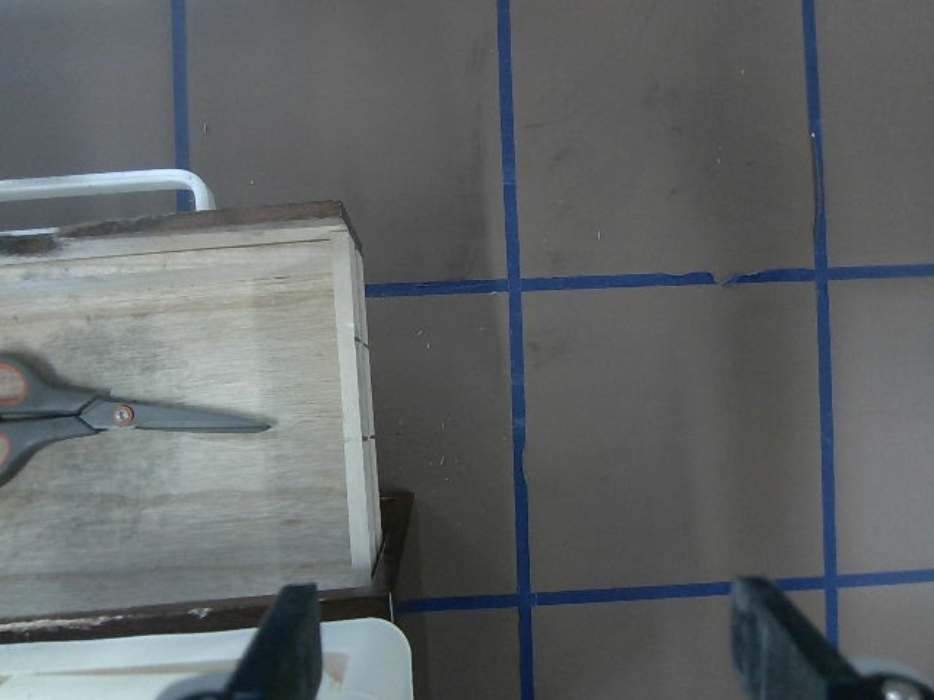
How far off is the scissors from the fingertips in each gripper direction? Give it in millimeters.
Left 248mm; up 3mm; forward 210mm
